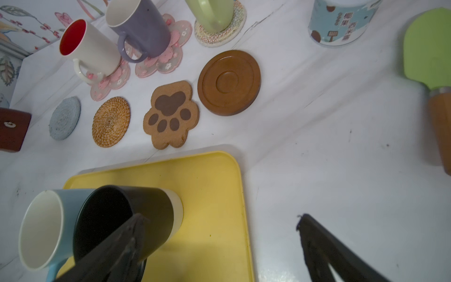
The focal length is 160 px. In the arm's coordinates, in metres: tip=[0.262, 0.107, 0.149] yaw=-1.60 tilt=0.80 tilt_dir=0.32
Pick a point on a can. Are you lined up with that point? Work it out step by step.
Can: at (340, 19)
Spot straight below the gripper: (251, 199)
Offset right in the picture ≈ 0.126 m
Offset up in the picture ≈ 0.198 m
Picture right, in the arm's axes = (cos(yaw), sin(yaw)) = (cos(-1.60), sin(-1.60)) = (-0.029, -1.000)
Picture up, in the arm's axes = (-sin(yaw), cos(yaw)) = (1.000, -0.029)
Move = offset right · picture right + offset up · picture up = 0.126 · (-0.029, -1.000) + 0.198 · (1.000, -0.029) = (0.194, -0.132) m
Goal = tip + move = (0.262, 0.107) + (0.194, -0.132) = (0.456, -0.025) m
Distance to move = √(0.194² + (-0.132)²) = 0.235 m
Lined up (within 0.02 m)? 0.235 ≥ 0.02, so no
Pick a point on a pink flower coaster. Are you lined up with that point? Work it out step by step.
Pink flower coaster: at (116, 79)
Spot straight below the gripper: (251, 199)
Offset right in the picture ≈ -0.300 m
Offset up in the picture ≈ 0.239 m
Picture right, in the arm's axes = (cos(yaw), sin(yaw)) = (cos(-1.60), sin(-1.60)) = (-0.029, -1.000)
Picture up, in the arm's axes = (-sin(yaw), cos(yaw)) = (1.000, -0.029)
Move = offset right · picture right + offset up · picture up = -0.300 · (-0.029, -1.000) + 0.239 · (1.000, -0.029) = (0.248, 0.293) m
Goal = tip + move = (0.262, 0.107) + (0.248, 0.293) = (0.510, 0.400) m
Distance to move = √(0.248² + 0.293²) = 0.384 m
Lined up (within 0.02 m)? 0.384 ≥ 0.02, so no
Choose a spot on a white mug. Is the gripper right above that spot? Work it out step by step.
White mug: at (85, 45)
Spot straight below the gripper: (251, 199)
Offset right in the picture ≈ -0.297 m
Offset up in the picture ≈ 0.264 m
Picture right, in the arm's axes = (cos(yaw), sin(yaw)) = (cos(-1.60), sin(-1.60)) = (-0.029, -1.000)
Picture up, in the arm's axes = (-sin(yaw), cos(yaw)) = (1.000, -0.029)
Move = offset right · picture right + offset up · picture up = -0.297 · (-0.029, -1.000) + 0.264 · (1.000, -0.029) = (0.273, 0.289) m
Goal = tip + move = (0.262, 0.107) + (0.273, 0.289) = (0.535, 0.396) m
Distance to move = √(0.273² + 0.289²) = 0.398 m
Lined up (within 0.02 m)? 0.398 ≥ 0.02, so no
